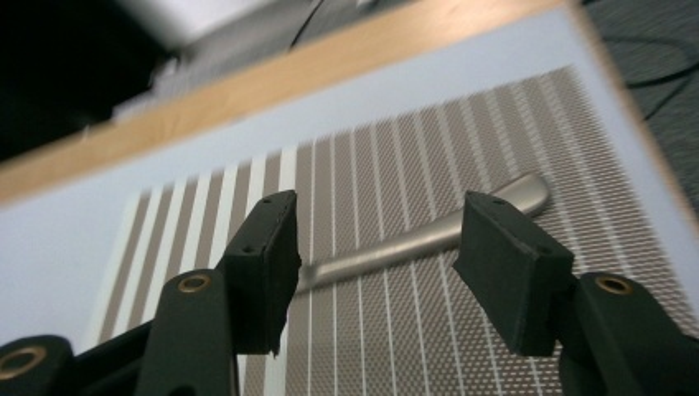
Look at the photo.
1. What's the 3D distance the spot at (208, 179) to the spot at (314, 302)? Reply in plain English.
approx 12.5 centimetres
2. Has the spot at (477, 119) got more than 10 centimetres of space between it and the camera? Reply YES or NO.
YES
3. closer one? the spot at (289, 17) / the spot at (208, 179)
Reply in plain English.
The spot at (208, 179), by the look of it.
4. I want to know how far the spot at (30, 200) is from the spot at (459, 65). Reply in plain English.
Around 40.6 centimetres.
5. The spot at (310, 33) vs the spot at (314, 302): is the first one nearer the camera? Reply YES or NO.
NO
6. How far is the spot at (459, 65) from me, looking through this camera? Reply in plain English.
It's about 20.6 centimetres away.
